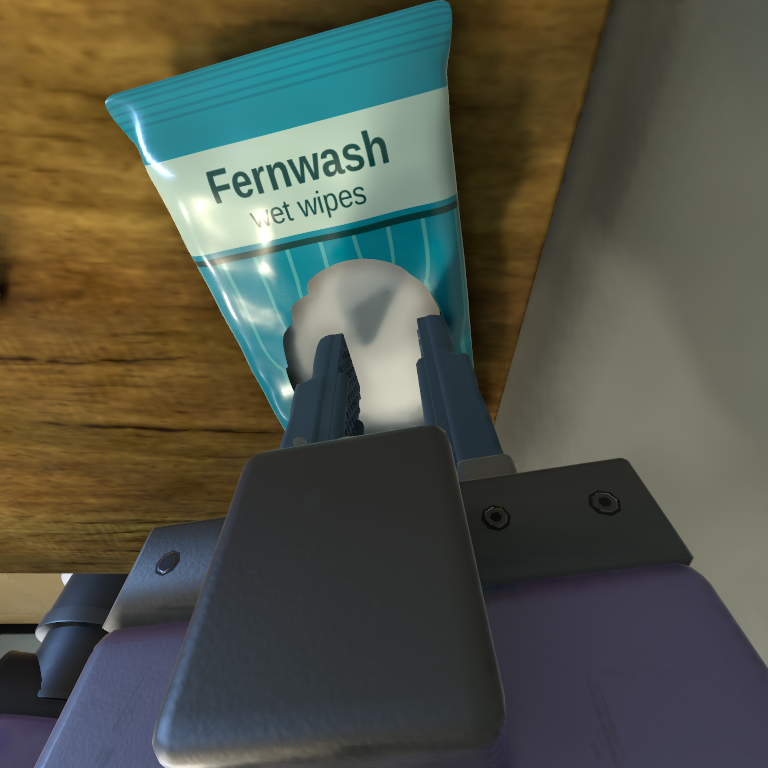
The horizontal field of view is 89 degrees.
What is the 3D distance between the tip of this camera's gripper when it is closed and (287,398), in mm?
50

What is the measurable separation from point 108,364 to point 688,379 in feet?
0.82

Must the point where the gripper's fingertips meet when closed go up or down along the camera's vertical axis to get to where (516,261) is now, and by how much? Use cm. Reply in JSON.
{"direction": "up", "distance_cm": 4.1}

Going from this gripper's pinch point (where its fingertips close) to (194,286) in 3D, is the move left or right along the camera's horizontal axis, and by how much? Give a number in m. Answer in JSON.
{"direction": "left", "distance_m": 0.087}

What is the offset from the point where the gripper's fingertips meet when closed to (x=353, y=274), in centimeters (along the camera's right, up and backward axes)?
(-1.3, 3.0, 0.9)

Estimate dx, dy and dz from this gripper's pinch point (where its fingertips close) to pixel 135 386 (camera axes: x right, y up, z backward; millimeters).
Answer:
(-135, -13, -51)

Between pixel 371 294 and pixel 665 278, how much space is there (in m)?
0.10

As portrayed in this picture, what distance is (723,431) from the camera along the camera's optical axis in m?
0.11

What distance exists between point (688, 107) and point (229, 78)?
0.14m

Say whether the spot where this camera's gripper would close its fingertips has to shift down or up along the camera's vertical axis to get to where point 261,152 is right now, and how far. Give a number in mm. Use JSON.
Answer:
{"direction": "up", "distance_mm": 55}

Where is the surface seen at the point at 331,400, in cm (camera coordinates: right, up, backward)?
(-1.6, -0.5, -11.8)

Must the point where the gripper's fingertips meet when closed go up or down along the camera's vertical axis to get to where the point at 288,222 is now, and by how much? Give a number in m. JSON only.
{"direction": "up", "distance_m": 0.040}

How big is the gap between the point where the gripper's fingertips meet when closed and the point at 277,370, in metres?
0.05

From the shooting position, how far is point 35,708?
380 mm

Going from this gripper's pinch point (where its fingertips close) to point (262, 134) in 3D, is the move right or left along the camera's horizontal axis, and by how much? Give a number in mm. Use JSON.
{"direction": "left", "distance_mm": 36}

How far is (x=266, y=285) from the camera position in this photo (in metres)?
0.14

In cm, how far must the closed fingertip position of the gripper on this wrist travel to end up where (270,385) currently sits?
5.3

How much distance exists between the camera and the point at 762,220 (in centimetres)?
10.0

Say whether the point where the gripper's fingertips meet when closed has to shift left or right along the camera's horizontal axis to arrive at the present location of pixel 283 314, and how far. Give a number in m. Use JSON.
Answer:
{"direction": "left", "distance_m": 0.039}

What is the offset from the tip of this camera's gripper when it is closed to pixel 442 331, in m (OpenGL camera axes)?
(0.019, 0.006, 0.023)
